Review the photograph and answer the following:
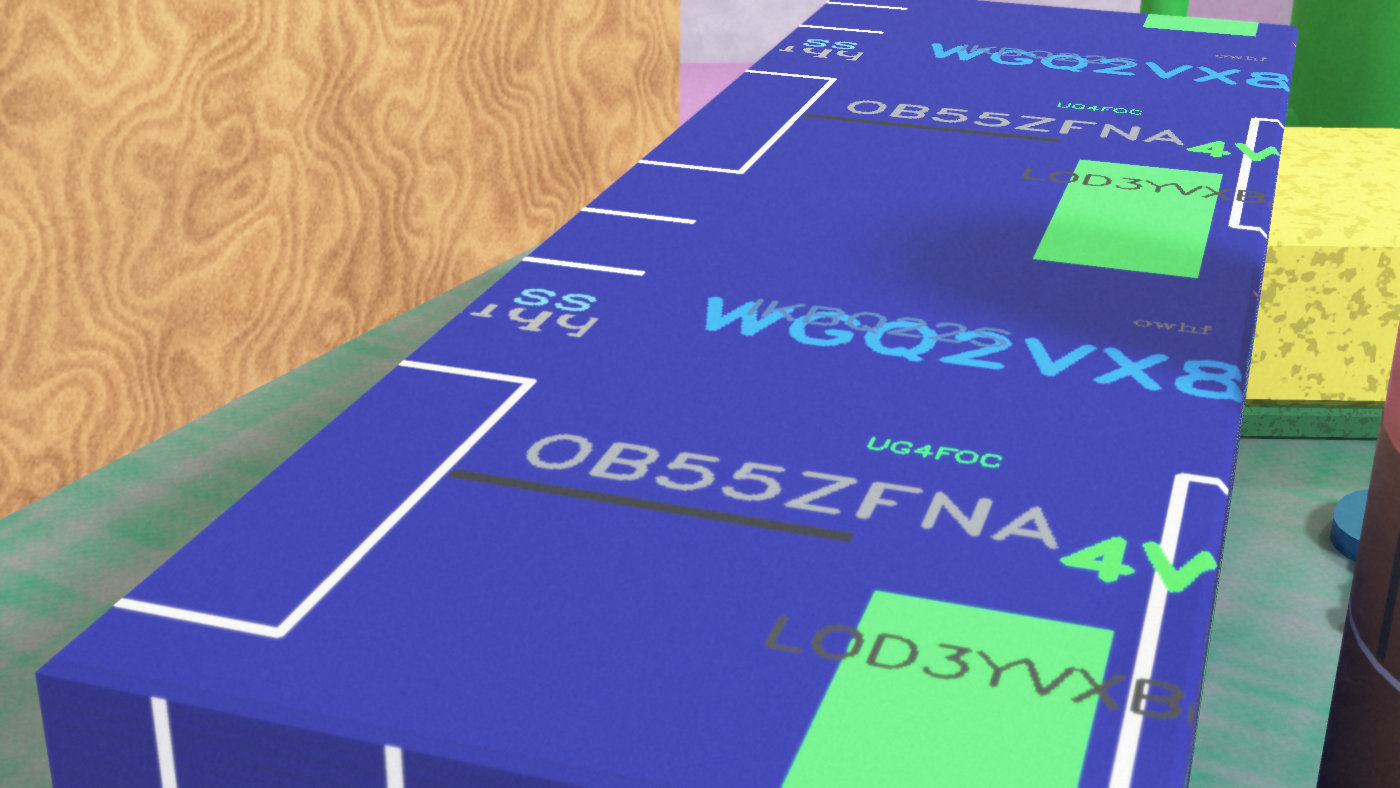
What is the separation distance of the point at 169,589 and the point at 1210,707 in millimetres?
164

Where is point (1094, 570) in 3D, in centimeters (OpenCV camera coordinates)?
(2.8, 1.3, 13.6)

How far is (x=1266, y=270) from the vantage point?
0.316 m

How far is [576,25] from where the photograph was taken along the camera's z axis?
0.655 meters

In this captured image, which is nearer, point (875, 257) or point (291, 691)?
point (291, 691)

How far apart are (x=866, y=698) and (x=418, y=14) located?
0.487 metres

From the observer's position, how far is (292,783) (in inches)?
4.73

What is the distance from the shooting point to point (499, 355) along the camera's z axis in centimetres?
17.0

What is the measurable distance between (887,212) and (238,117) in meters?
0.350

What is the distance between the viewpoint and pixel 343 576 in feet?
0.438

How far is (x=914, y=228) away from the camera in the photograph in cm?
20.2

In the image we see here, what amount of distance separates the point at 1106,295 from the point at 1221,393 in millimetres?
24

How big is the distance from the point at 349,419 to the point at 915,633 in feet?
0.178

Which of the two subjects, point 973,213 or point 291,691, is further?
point 973,213

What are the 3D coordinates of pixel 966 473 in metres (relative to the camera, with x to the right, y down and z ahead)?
(0.021, 0.006, 0.149)

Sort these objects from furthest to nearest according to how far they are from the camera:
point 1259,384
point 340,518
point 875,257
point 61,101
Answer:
point 61,101, point 1259,384, point 875,257, point 340,518

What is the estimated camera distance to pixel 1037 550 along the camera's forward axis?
0.453 feet

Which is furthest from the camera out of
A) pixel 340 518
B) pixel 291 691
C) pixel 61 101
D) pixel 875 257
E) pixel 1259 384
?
pixel 61 101

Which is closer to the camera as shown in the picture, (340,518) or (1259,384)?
(340,518)

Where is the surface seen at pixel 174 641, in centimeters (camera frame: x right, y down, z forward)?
(-3.5, 1.6, 12.6)

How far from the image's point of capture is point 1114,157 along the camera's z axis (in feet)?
0.741

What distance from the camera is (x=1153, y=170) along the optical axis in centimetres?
22.1

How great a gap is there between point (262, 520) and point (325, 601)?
13 millimetres
